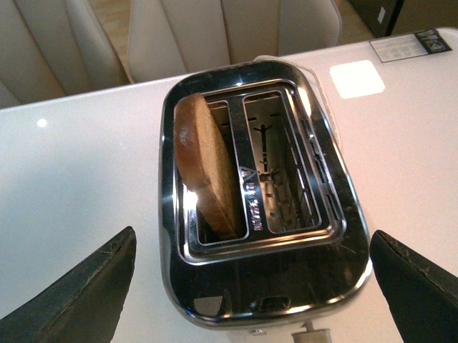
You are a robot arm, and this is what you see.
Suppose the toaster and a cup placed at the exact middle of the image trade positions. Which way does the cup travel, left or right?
right
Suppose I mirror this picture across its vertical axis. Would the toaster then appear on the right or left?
left
